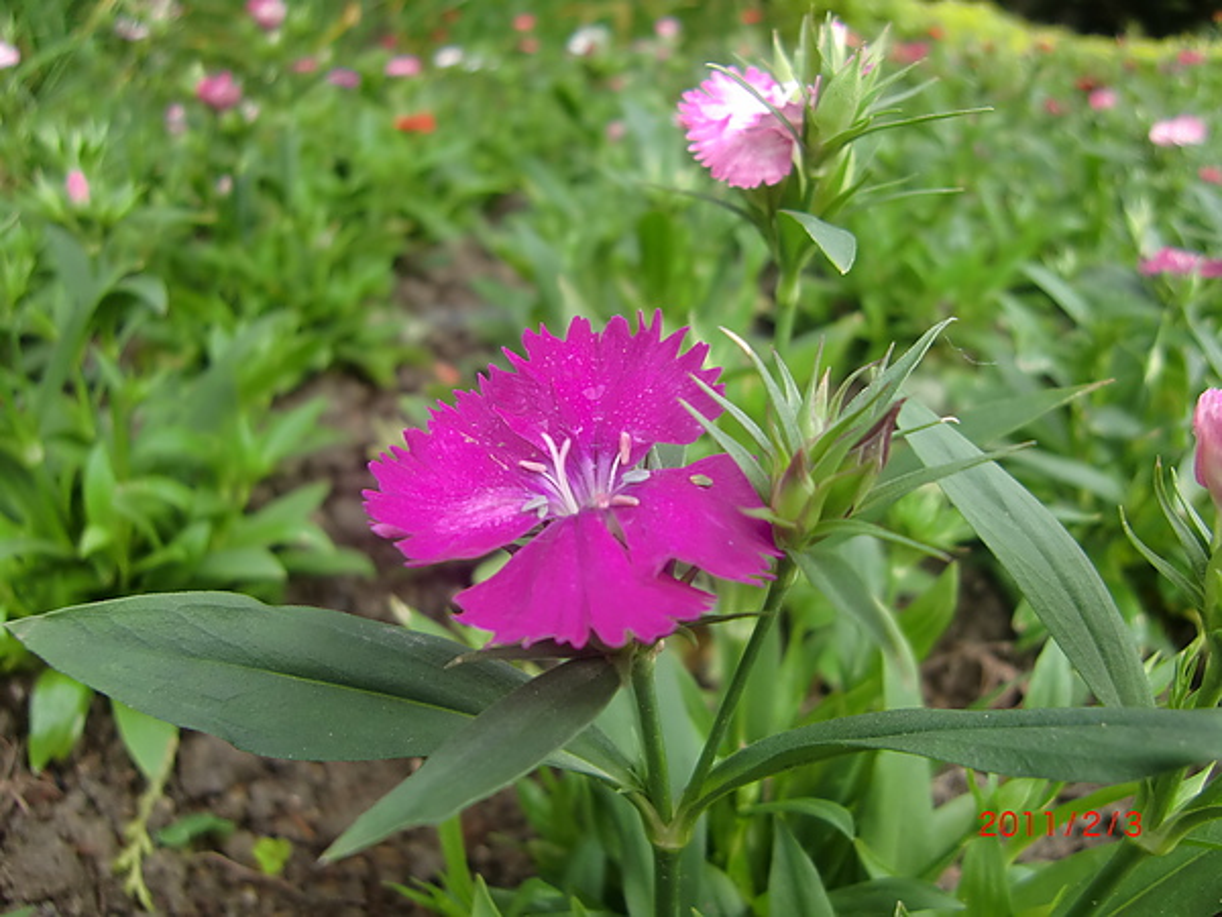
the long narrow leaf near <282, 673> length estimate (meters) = 0.06
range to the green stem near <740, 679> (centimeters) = 12
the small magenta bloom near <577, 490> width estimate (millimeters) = 33
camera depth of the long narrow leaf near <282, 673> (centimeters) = 12
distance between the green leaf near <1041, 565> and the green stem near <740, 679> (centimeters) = 3
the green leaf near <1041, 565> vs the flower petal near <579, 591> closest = flower petal
